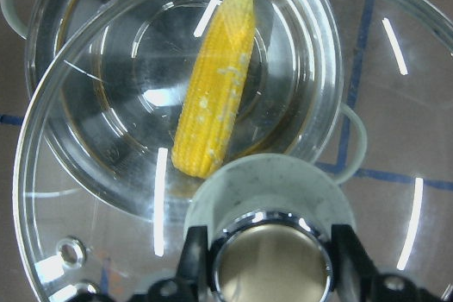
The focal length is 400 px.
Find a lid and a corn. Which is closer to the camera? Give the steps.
Lid: pixel (428, 193), depth ≈ 44.2 cm
Corn: pixel (217, 80), depth ≈ 33.7 cm
Depths: 33.7 < 44.2
Closer to the camera: corn
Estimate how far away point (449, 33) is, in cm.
18.8
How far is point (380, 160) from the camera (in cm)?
43.8
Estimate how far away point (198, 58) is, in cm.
33.5
